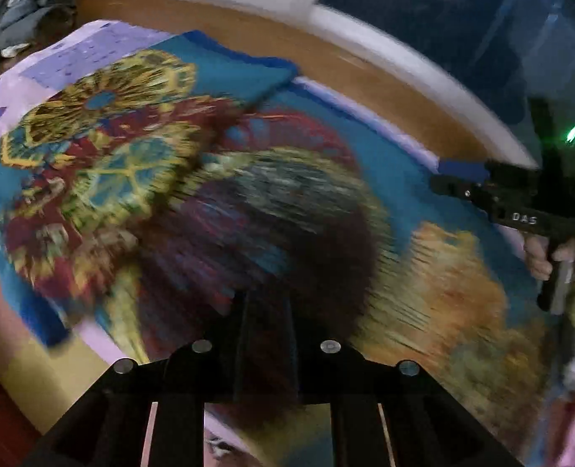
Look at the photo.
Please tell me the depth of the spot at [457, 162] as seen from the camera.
It's about 13.7 inches away.
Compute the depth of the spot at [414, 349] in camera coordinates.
Estimated at 7.0 inches.
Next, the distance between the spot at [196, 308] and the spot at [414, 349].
That's roughly 6.7 inches.
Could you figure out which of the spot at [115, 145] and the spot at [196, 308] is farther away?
I think the spot at [115, 145].
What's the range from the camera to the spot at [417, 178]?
It's roughly 12.0 inches from the lens.
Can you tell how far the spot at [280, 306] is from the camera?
Somewhere near 6.3 inches.
